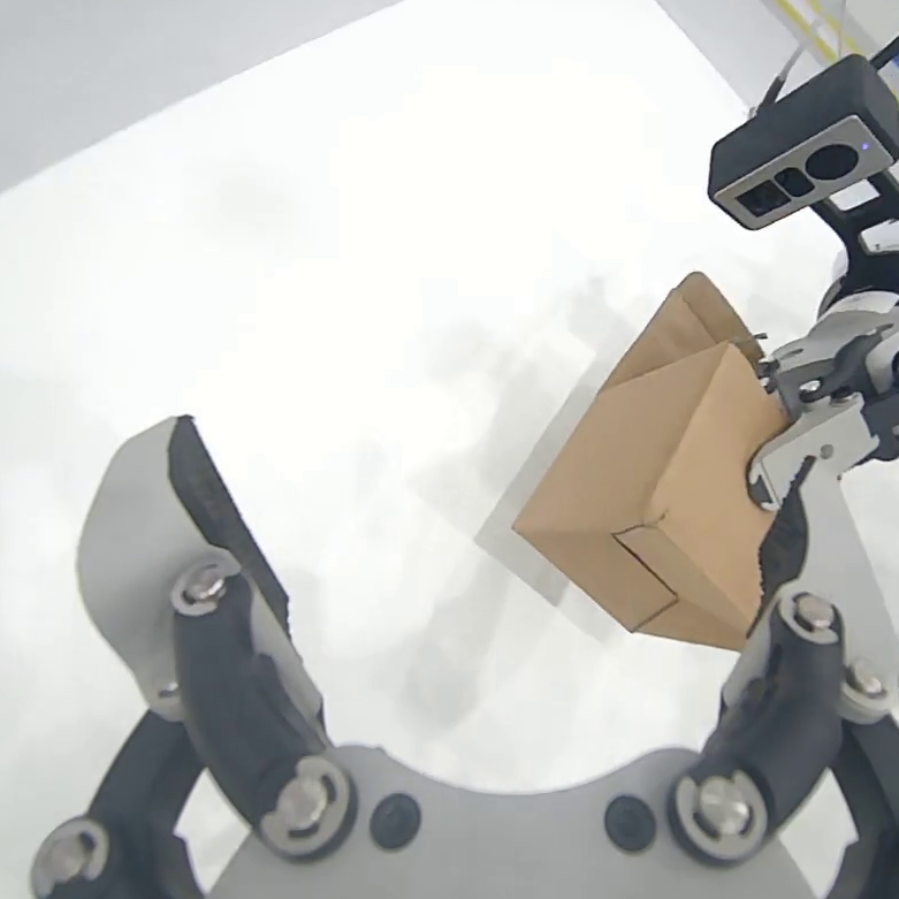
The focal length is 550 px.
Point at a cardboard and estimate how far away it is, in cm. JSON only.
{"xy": [646, 511], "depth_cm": 17.1}
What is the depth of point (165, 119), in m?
0.262
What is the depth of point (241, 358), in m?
0.250
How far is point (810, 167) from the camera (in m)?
0.208
